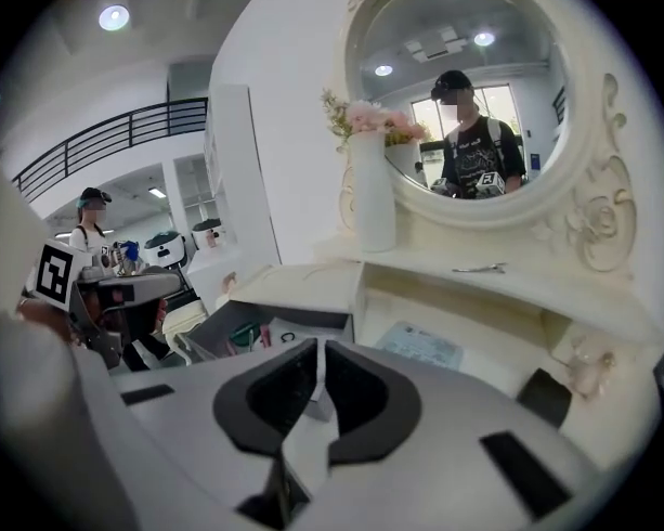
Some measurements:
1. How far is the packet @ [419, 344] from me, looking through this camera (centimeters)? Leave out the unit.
21.1
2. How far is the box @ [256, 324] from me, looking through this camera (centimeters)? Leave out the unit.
27.6
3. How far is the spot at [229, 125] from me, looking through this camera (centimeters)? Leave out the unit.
70.1
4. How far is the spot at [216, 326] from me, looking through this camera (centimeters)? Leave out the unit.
24.2
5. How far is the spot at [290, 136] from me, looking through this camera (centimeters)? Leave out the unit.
55.3
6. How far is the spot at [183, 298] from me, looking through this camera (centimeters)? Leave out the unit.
156.4
